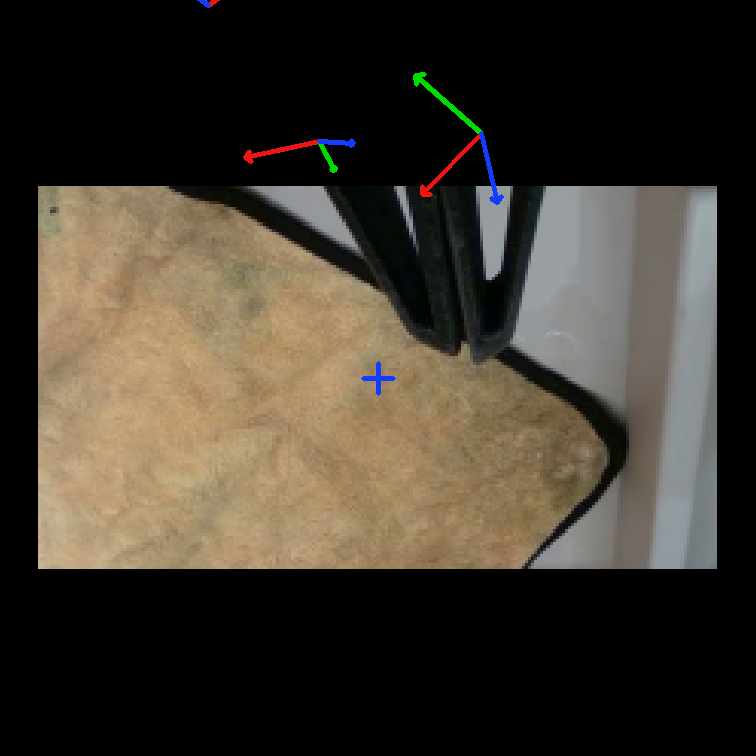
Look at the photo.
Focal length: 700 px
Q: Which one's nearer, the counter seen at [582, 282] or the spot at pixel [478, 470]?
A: counter seen at [582, 282]
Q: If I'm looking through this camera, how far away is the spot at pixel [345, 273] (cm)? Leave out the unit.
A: 28.5
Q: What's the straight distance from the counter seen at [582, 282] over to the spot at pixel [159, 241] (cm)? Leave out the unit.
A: 17.0
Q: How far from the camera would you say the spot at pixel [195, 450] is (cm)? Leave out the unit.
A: 34.9
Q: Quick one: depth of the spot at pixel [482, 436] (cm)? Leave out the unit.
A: 32.4
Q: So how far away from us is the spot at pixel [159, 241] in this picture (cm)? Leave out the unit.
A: 28.8
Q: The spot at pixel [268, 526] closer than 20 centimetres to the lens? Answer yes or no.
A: No.
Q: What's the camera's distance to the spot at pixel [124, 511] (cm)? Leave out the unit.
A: 37.4
